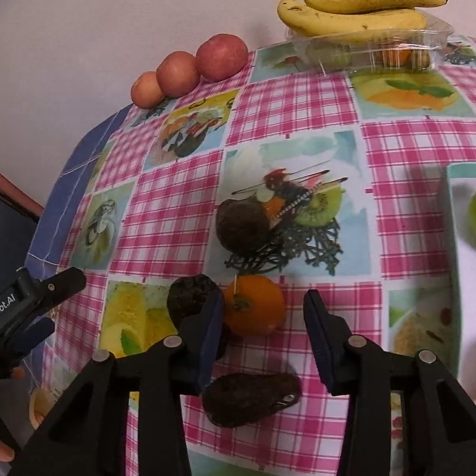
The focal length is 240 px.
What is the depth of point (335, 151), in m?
0.171
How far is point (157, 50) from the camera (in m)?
0.328
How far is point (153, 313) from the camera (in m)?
0.174
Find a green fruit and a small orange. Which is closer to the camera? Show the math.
Green fruit: pixel (325, 204), depth: about 15.9 cm
Small orange: pixel (254, 311), depth: about 11.8 cm
Comparison: 11.8 < 15.9
Closer to the camera: small orange
